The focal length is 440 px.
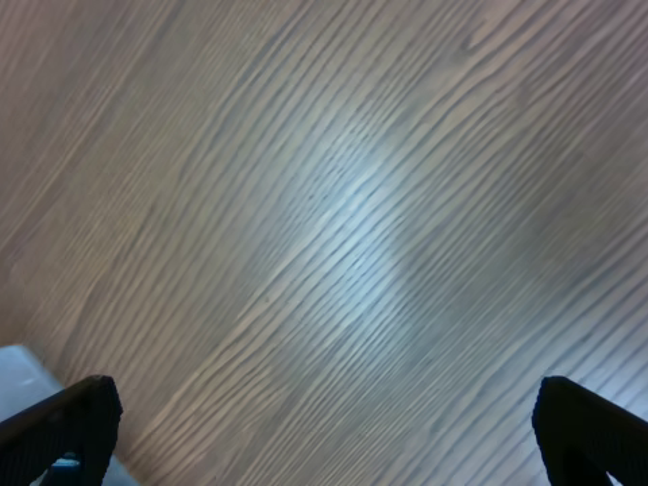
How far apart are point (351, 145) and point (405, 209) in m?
0.063

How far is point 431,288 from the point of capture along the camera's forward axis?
32.1cm

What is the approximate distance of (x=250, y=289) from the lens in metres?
0.359

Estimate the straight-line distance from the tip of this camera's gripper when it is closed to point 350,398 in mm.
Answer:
264

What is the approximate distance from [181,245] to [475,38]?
278 millimetres

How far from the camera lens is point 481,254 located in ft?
1.016

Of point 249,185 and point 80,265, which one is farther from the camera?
point 80,265

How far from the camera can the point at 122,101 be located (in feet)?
1.244

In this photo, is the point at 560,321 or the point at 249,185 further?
the point at 249,185

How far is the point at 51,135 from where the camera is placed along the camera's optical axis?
15.86 inches

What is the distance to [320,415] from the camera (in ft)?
1.152

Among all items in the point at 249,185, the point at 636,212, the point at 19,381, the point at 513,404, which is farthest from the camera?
the point at 19,381

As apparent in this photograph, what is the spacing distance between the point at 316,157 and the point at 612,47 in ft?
0.680

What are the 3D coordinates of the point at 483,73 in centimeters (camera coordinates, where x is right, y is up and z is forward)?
(11.0, 11.6, 30.0)

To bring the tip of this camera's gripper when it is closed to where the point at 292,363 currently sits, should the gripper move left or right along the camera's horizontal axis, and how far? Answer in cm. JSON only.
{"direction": "left", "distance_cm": 2.5}

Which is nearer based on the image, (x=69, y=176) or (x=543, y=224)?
(x=543, y=224)

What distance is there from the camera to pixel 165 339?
38.5 cm

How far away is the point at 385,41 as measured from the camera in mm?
316

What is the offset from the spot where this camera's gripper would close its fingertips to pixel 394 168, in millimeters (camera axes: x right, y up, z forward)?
(53, 89, 226)

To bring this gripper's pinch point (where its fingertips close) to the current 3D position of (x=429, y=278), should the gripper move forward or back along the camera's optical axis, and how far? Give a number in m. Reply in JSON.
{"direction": "forward", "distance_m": 0.225}

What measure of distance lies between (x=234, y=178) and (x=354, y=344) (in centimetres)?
16.3

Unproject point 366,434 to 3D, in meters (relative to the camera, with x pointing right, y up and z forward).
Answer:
(0.033, -0.149, 0.342)

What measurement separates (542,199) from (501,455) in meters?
0.185

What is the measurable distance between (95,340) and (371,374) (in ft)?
0.856

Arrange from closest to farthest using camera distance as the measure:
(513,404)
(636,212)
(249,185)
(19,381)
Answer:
(636,212) → (513,404) → (249,185) → (19,381)

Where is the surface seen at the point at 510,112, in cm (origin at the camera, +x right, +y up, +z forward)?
(12.7, 8.9, 29.8)

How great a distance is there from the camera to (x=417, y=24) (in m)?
0.309
